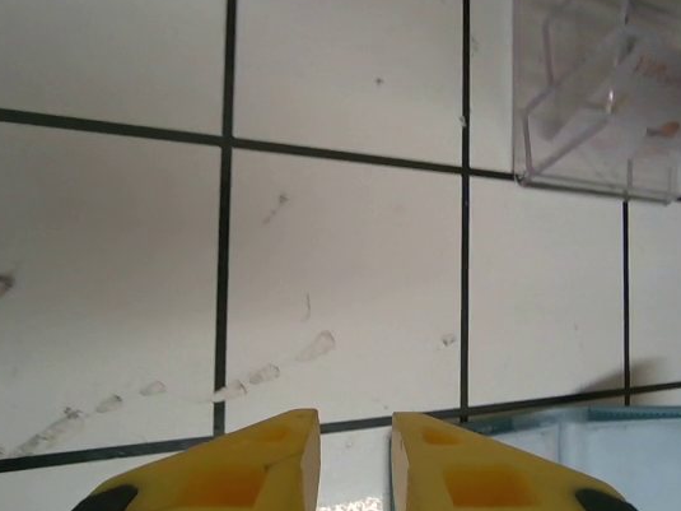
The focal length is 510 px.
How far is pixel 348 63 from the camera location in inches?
7.50

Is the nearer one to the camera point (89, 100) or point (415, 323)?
point (89, 100)

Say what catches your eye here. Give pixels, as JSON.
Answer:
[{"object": "clear tray", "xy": [542, 134]}]

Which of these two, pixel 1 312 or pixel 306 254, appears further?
pixel 306 254

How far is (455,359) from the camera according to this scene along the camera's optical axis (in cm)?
20.6

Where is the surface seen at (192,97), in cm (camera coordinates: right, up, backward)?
(-4.9, 5.2, -16.7)

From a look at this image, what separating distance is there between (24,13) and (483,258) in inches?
7.18

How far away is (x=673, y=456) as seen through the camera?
0.723ft

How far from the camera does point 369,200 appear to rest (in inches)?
7.59

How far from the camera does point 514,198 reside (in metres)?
0.221

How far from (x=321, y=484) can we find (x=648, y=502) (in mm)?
154

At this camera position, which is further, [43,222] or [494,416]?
[494,416]

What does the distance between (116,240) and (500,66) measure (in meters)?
0.173

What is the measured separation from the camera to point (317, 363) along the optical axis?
182 mm

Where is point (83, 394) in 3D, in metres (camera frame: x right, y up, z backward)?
(-0.077, -0.042, -0.152)

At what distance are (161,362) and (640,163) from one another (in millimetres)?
243

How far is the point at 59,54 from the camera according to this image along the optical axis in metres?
0.152

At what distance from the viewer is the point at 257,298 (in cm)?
17.4
